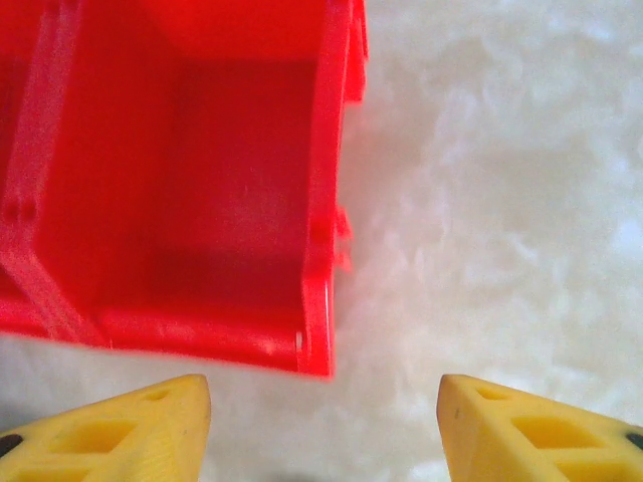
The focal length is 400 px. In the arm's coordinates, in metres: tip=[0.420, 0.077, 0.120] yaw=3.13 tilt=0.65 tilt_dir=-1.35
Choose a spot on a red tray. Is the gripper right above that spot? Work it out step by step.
Red tray: pixel (171, 128)
Where the gripper would land: (361, 353)
Offset right in the image: about -0.106 m
Offset up in the image: about 0.127 m
Image right, in the arm's axes = (cos(yaw), sin(yaw)) = (cos(3.13), sin(3.13)) = (-1.000, 0.012)
Image up, in the arm's axes = (-sin(yaw), cos(yaw)) = (-0.012, -1.000)
Move = offset right * image right + offset up * image up = -0.106 * (-1.000, 0.012) + 0.127 * (-0.012, -1.000) = (0.104, -0.128) m
Goal = tip + move = (0.420, 0.077) + (0.104, -0.128) = (0.524, -0.051) m
Length of the move = sqrt(0.104^2 + (-0.128)^2) = 0.165 m
Lined up (within 0.02 m)? 0.165 >= 0.02, so no
